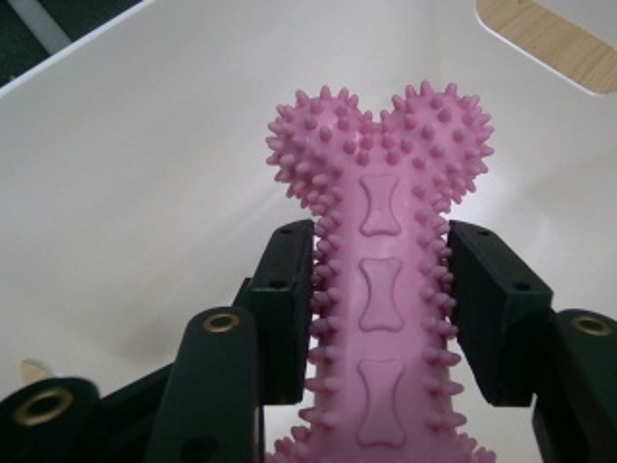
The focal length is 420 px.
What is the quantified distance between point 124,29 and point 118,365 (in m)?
0.147

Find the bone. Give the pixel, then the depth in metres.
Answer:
(380, 193), 0.082 metres

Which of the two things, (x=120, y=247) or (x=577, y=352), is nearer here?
(x=577, y=352)

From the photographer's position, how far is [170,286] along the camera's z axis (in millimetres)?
239

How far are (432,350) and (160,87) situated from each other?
0.488ft

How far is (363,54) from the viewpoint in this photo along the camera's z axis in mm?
242

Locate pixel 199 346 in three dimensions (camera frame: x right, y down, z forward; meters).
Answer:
(-0.016, 0.017, 0.062)

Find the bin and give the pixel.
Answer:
[124, 193]

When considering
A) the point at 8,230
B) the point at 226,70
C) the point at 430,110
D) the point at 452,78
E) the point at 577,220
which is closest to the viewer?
the point at 430,110

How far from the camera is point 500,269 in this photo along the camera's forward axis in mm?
73

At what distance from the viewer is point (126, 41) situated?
0.484 feet

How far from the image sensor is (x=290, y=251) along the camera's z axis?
0.083 m

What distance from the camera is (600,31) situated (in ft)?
0.566

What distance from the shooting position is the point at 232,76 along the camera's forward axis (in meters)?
0.193

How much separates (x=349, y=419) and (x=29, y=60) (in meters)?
1.511

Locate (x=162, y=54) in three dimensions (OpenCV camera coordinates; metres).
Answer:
(-0.054, -0.066, 0.161)

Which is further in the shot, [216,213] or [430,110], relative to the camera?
[216,213]

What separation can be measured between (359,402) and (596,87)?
208 mm

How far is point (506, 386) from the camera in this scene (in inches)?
2.85
